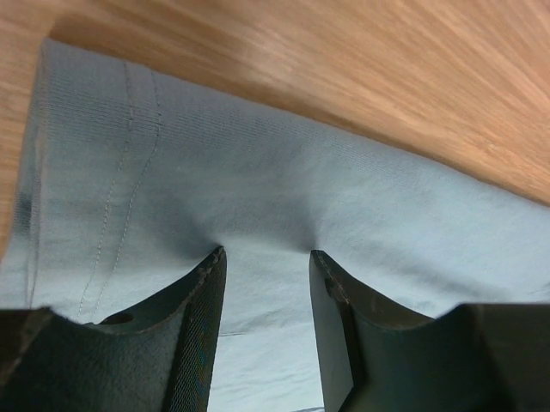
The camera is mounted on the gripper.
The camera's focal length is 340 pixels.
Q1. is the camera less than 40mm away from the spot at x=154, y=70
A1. no

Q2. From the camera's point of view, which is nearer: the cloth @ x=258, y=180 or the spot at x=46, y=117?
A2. the spot at x=46, y=117

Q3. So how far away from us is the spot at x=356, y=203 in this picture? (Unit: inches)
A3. 6.0in

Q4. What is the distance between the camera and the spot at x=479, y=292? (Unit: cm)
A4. 29.4cm

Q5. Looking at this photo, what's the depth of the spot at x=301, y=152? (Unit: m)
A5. 0.122m

